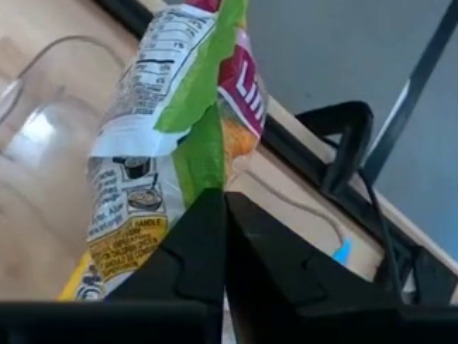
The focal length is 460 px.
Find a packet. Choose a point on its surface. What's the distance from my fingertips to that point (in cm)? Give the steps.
Where the fingertips would meet: pixel (225, 209), depth ~ 10.9 cm
Packet: pixel (176, 141), depth ~ 11.4 cm
Forward = object depth - fingertip depth = 11.4 - 10.9 = 0.5 cm
Right of the fingertips ~ -1.2 cm
Down from the fingertips ~ -1.6 cm
Distance = sqrt(forward**2 + right**2 + down**2) = sqrt(0.5**2 + (-1.2)**2 + (-1.6)**2) = 2.1 cm
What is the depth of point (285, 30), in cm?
151.3
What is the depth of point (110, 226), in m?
0.12
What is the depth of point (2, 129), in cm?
35.6
